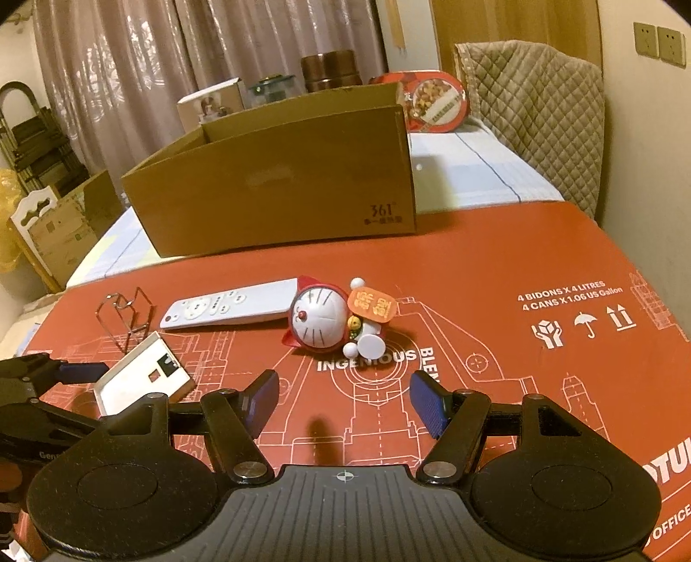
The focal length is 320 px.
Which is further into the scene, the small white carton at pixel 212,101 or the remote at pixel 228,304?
small white carton
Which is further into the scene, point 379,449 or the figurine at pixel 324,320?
figurine at pixel 324,320
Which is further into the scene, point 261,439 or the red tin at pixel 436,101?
red tin at pixel 436,101
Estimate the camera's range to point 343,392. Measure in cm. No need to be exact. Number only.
20
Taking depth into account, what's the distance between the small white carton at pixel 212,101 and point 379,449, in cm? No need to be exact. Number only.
65
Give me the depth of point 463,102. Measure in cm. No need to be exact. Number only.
49
